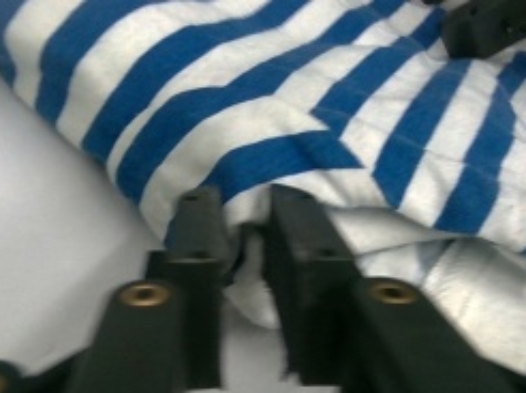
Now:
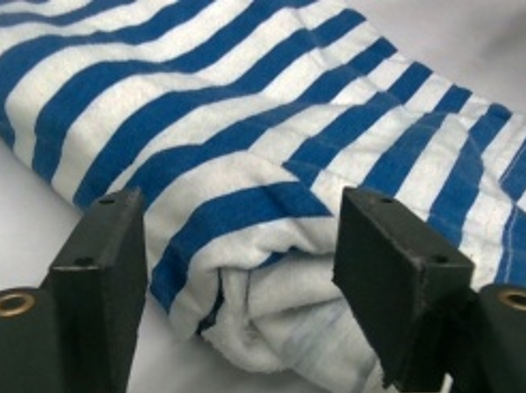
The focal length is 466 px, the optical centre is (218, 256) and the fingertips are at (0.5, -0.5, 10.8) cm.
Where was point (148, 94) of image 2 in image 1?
[163, 27]
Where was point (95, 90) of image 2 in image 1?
[105, 22]
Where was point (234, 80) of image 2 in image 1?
[252, 12]
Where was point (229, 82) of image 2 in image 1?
[248, 14]
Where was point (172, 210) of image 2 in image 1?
[193, 158]
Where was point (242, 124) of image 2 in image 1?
[265, 67]
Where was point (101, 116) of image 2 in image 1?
[113, 52]
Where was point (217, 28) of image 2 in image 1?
out of view
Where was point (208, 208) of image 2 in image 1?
[233, 158]
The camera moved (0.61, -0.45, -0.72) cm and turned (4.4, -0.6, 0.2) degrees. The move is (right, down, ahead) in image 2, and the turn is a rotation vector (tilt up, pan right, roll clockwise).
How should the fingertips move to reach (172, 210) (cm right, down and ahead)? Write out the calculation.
In image 1: (193, 158)
Lens distortion: small
With the camera's turn undone = (193, 158) rotated by (-4.4, 0.6, -0.2) degrees = (198, 195)
Disparity in x = 198 - 172 = 26 px
Pixels from centre = 198 - 218 = -20 px
Depth = (focal length * move right - pixels from centre * move ahead) / disparity = (466 * 0.61 - (-20) * (-0.72)) / 26 = (284.26 - 14.4) / 26 = 269.86 / 26 = 10.4 cm
Right of the camera = (x - centre x) * depth / focal length = (172 - 218) * 10.4 / 466 = -1.0 cm
Down from the camera = (y - centre y) * depth / focal length = (210 - 256) * 10.4 / 466 = -1.0 cm
From the fingertips = (right, down, depth) - fingertips = (-1.0, -1.0, 10.4) - (0.5, -0.5, 10.8) = (-1.5, -0.5, -0.4) cm
If I closed now, would that point be between the fingertips? yes
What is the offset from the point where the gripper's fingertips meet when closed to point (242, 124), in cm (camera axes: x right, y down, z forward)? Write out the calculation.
In image 1: (265, 67)
Lens distortion: small
With the camera's turn undone = (265, 67) rotated by (-4.4, 0.6, -0.2) degrees = (268, 107)
Disparity in x = 268 - 242 = 26 px
Pixels from centre = 268 - 218 = 50 px
Depth = (focal length * move right - pixels from centre * move ahead) / disparity = (466 * 0.61 - 50 * (-0.72)) / 26 = (284.26 - (-36)) / 26 = 320.26 / 26 = 12.3 cm
Right of the camera = (x - centre x) * depth / focal length = (242 - 218) * 12.3 / 466 = 0.6 cm
Down from the camera = (y - centre y) * depth / focal length = (124 - 256) * 12.3 / 466 = -3.5 cm
From the fingertips = (right, down, depth) - fingertips = (0.6, -3.5, 12.3) - (0.5, -0.5, 10.8) = (0.1, -3.0, 1.5) cm
If I closed now, would that point be between the fingertips? no
